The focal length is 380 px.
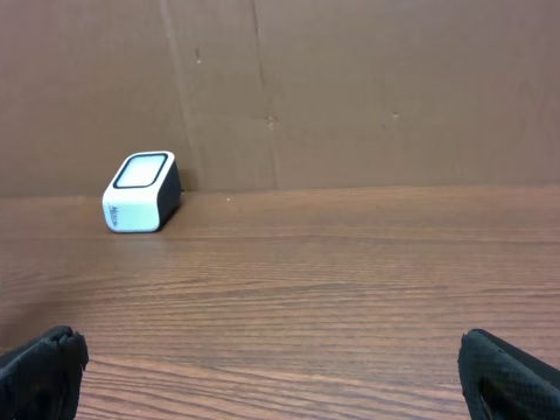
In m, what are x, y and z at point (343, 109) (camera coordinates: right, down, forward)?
(0.097, -0.154, 0.576)

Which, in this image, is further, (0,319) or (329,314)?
(0,319)

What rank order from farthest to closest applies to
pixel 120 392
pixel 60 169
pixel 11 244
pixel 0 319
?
pixel 60 169, pixel 11 244, pixel 0 319, pixel 120 392

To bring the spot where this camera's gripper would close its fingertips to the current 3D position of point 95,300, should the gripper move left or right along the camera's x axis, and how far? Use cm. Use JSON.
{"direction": "left", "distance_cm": 21.0}

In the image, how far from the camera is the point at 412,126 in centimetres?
56.6

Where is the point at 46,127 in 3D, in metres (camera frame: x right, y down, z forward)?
(-0.445, -0.156, 0.712)

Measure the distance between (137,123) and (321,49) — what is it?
342 millimetres

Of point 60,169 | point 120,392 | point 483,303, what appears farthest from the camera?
point 60,169

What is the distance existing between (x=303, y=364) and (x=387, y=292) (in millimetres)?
122

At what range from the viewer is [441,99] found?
54.1 centimetres

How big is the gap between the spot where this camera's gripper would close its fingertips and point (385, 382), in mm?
234

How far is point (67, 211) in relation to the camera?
2.236 feet

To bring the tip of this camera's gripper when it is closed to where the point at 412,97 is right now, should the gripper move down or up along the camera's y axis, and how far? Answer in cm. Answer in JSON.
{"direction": "up", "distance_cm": 19.8}

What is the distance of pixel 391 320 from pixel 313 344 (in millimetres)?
77

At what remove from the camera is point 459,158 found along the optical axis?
572 mm

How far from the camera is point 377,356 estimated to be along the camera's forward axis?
31.4 cm

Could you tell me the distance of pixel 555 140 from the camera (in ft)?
1.75

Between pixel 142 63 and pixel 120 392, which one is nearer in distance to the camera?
pixel 120 392

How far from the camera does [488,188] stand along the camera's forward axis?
1.857 ft

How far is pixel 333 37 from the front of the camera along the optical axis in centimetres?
53.4

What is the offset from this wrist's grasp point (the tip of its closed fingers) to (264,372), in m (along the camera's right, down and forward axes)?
(-0.013, 0.100, 0.217)

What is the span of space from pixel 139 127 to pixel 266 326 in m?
0.46

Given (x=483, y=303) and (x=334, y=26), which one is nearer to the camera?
(x=483, y=303)

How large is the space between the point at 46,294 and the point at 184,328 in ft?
0.67

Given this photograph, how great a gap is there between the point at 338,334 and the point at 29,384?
0.29 metres

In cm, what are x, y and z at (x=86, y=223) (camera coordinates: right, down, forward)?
(-31.9, 2.2, 62.3)

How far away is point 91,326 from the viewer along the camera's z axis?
1.278ft
